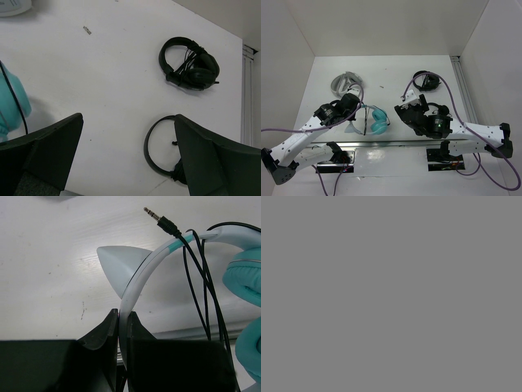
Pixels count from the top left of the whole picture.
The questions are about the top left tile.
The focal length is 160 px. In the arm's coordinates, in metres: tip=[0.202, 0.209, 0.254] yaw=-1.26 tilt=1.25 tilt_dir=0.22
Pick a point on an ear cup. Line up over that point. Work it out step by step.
Ear cup: at (10, 98)
Spot straight below the gripper: (105, 142)
Error right in the picture ≈ -0.137 m
Error up in the picture ≈ 0.035 m
Picture right, in the arm's axes = (cos(yaw), sin(yaw)) = (cos(-1.26), sin(-1.26)) = (0.306, -0.952)
Picture up, in the arm's axes = (-sin(yaw), cos(yaw)) = (0.952, 0.306)
Move = error right × picture right + error up × picture up = -0.137 × (0.306, -0.952) + 0.035 × (0.952, 0.306) = (-0.009, 0.141) m
New position = tip + move = (0.202, 0.209) + (-0.009, 0.141) = (0.193, 0.350) m
Length of the move = √((-0.009)² + 0.141²) = 0.141 m
Lined up before moving (within 0.02 m)? 0.141 ≥ 0.02, so no
